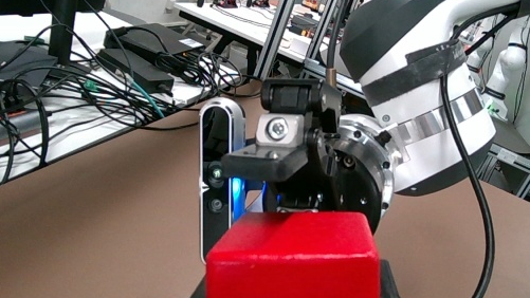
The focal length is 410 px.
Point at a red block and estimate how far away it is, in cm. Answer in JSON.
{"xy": [293, 280], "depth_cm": 11.0}
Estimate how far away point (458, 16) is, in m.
0.367
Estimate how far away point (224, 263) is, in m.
0.111
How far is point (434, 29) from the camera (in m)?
0.359
